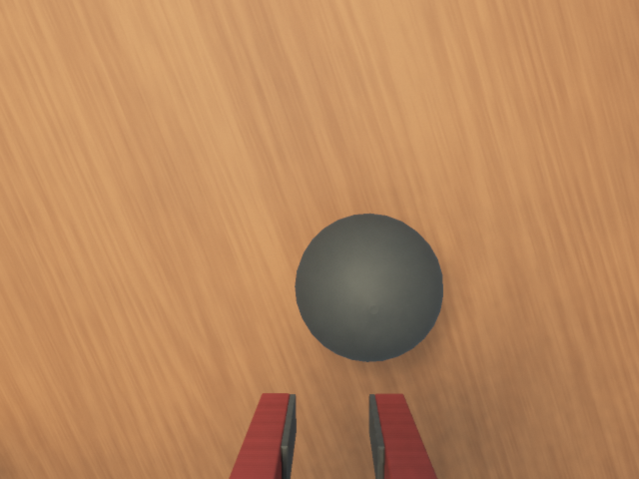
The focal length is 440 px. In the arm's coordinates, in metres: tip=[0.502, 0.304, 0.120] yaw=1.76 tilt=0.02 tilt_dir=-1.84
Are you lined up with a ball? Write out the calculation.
Ball: pixel (368, 287)
Going straight down, the gripper lands at: (334, 312)
Gap right in the image ~ 0.013 m
Gap up in the image ~ 0.011 m
Image right, in the arm's axes = (cos(yaw), sin(yaw)) = (cos(1.76), sin(1.76)) = (-0.188, 0.982)
Image up, in the arm's axes = (-sin(yaw), cos(yaw)) = (-0.982, -0.188)
Move = gap right * image right + gap up * image up = 0.013 * (-0.188, 0.982) + 0.011 * (-0.982, -0.188) = (-0.013, 0.011) m
New position = tip + move = (0.502, 0.304) + (-0.013, 0.011) = (0.489, 0.315) m
Length of the move = sqrt((-0.013)**2 + 0.011**2) = 0.017 m
Lined up (within 0.02 m)? 0.017 < 0.02, so yes
